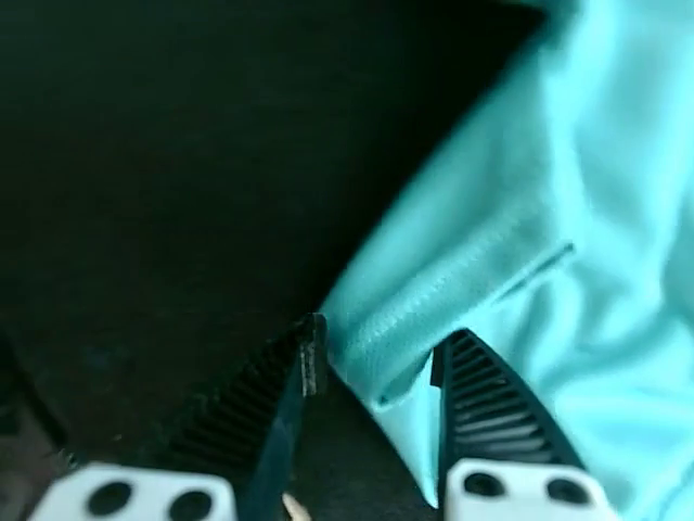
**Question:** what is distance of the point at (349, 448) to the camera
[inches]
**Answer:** 6.6 inches.

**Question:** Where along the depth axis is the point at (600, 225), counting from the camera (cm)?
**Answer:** 13.4 centimeters.

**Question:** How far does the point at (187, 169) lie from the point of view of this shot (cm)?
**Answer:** 13.7 centimeters.

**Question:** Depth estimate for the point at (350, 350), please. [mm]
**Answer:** 135 millimeters.

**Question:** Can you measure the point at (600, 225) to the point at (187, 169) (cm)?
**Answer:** 11.4 centimeters.

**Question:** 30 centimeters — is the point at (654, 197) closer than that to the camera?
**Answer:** Yep.

